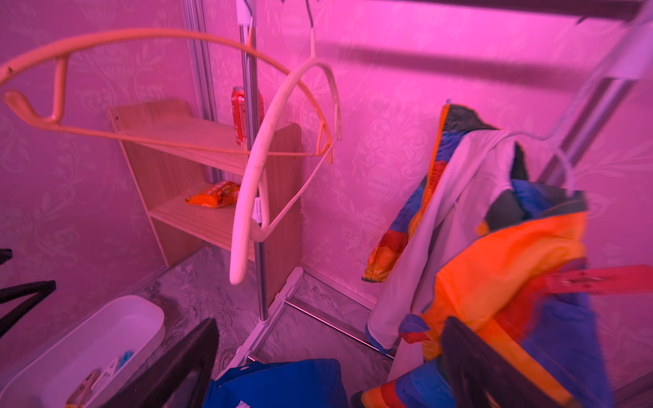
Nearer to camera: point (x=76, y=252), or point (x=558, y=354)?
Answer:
point (x=558, y=354)
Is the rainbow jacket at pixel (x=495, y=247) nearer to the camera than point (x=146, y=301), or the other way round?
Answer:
the rainbow jacket at pixel (x=495, y=247)
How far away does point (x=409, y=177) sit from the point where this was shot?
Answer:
525 mm
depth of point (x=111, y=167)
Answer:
587 mm
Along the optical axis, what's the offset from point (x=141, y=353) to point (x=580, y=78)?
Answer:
-175 mm
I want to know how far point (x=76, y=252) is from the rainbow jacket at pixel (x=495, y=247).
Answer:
875 mm
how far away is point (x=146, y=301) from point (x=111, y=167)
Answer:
333 mm
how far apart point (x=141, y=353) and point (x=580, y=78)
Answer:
944 mm
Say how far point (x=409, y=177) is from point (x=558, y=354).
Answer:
403 mm
